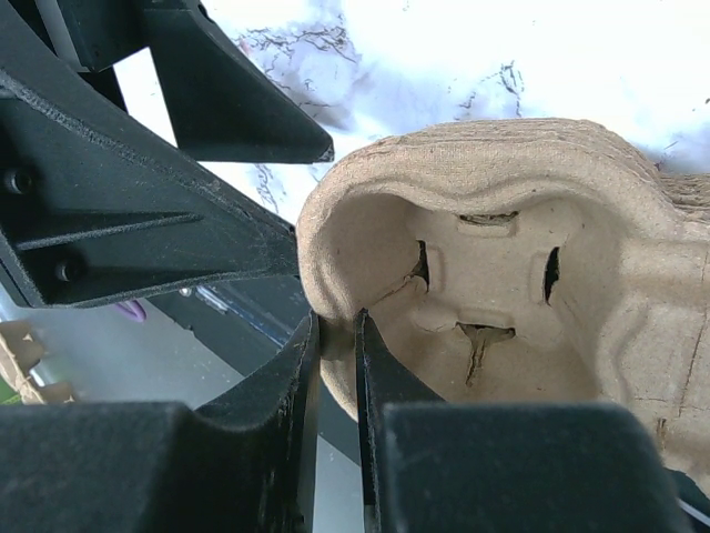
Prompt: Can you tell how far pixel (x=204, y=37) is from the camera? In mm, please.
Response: 180 mm or so.

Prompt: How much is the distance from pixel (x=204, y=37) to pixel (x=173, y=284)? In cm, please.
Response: My estimate is 11.0 cm.

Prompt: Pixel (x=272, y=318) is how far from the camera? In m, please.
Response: Approximately 0.330 m.

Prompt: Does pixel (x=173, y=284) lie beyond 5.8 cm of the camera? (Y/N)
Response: Y

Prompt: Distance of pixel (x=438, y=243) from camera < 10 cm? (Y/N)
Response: N

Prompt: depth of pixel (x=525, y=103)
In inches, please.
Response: I'd estimate 7.3 in.

